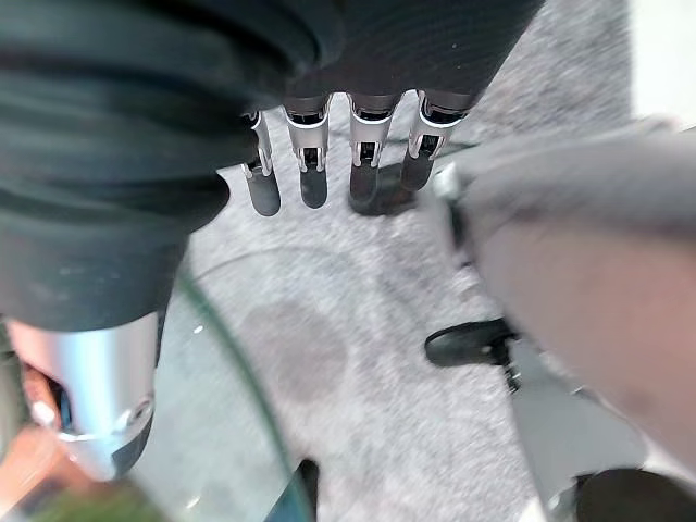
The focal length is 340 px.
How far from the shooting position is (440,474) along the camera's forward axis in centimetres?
70.4

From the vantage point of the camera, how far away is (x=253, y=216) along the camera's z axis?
1.944ft

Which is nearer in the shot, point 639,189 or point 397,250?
point 639,189

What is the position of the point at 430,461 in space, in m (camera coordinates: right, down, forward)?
(0.196, 0.367, 0.698)

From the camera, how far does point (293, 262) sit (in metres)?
0.608

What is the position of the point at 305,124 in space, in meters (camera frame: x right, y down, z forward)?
(-0.010, -0.054, 0.120)

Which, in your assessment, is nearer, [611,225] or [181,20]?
[181,20]

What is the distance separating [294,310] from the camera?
641 millimetres

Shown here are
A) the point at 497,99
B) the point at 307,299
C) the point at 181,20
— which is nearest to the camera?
the point at 181,20

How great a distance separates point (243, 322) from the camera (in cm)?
67.4

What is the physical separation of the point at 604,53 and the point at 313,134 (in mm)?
557

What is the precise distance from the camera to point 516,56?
474mm

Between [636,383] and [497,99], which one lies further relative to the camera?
[497,99]

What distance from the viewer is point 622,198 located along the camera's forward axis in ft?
0.285

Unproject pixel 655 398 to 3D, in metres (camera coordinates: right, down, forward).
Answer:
(0.076, 0.028, 0.081)

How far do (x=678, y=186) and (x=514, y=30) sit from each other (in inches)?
2.20

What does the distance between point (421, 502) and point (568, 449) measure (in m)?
0.565

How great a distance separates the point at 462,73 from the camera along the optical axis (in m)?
0.072

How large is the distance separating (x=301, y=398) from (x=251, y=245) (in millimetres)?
332

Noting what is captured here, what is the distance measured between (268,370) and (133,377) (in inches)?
26.30

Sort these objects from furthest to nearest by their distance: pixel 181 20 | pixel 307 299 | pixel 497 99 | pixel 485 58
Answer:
1. pixel 307 299
2. pixel 497 99
3. pixel 485 58
4. pixel 181 20

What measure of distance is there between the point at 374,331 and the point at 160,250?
0.588m

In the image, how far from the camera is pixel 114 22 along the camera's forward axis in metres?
0.035
